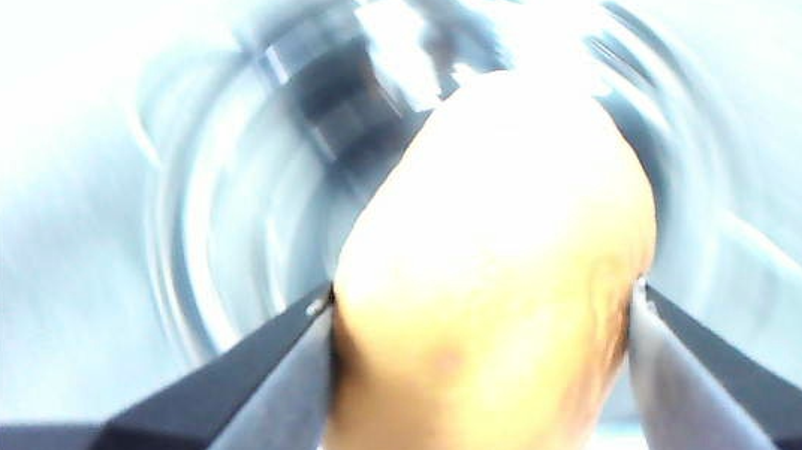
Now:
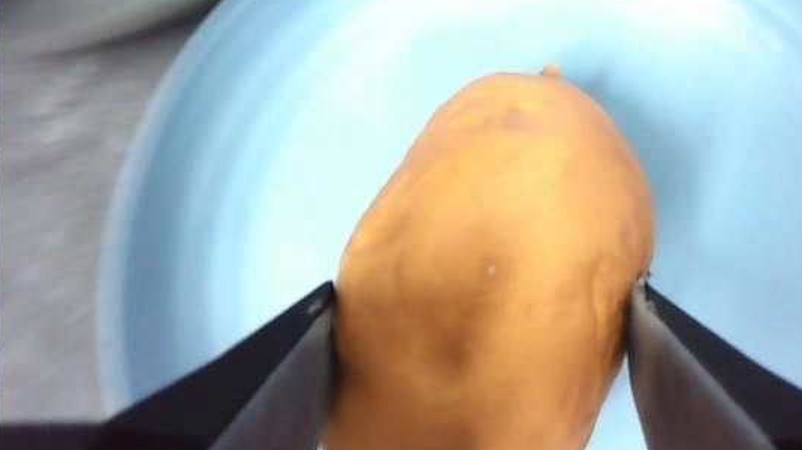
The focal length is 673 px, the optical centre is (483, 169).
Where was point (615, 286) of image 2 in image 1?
moved
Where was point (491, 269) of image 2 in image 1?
moved
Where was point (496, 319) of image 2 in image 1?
moved
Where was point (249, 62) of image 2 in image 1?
out of view
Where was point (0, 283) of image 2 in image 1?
out of view
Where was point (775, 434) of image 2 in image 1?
on the gripper
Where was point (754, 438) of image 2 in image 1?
on the gripper
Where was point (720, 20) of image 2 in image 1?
out of view
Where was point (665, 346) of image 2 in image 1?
on the gripper
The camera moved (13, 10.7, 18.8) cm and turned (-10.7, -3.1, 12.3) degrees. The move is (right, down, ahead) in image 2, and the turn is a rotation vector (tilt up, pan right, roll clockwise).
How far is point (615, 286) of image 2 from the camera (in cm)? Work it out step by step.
Same point in image 1: it moved, so can't triangulate
Estimated depth ~ 11.6 cm
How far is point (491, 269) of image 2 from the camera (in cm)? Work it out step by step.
Same point in image 1: it moved, so can't triangulate
Estimated depth ~ 10.5 cm
